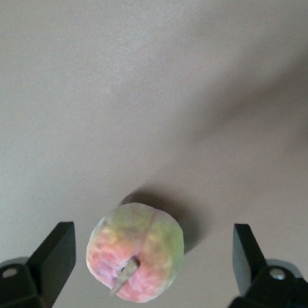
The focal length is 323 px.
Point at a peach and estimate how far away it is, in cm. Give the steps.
Position in the image: (136, 251)
Edge pixels: (93, 230), (178, 272)
Size in the image = √((178 − 93)² + (272 − 230)²) = 95 px
Actual size ≈ 7.1 cm
Distance from the camera = focal length × actual size ÷ size in the image = 323 × 7.1 ÷ 95 = 24.1 cm
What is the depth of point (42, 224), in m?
0.319
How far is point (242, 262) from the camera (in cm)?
12.7
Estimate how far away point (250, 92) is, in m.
0.246
